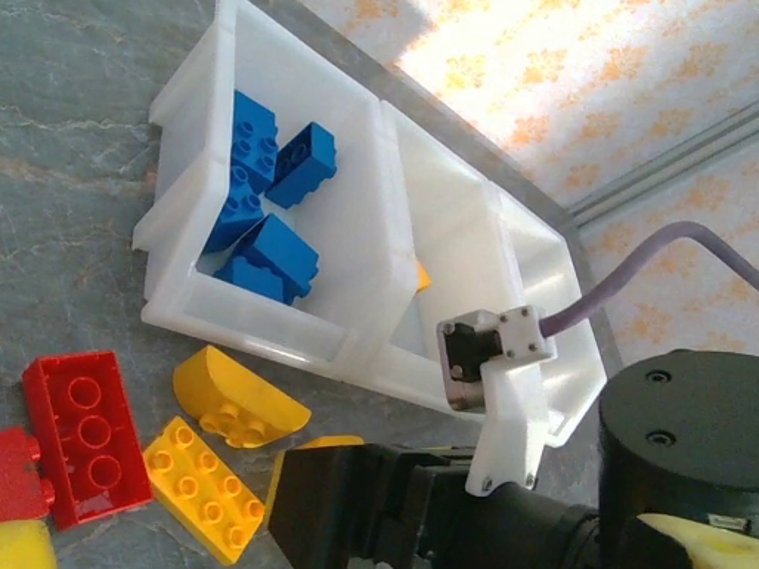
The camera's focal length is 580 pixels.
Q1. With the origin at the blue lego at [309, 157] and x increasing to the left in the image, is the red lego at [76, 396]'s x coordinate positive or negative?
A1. positive

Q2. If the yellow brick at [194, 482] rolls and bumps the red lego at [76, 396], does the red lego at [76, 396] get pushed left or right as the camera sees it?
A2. left

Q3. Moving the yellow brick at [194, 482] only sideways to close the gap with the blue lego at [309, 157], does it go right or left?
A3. right

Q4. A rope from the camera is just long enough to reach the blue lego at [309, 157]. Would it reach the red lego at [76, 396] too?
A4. yes

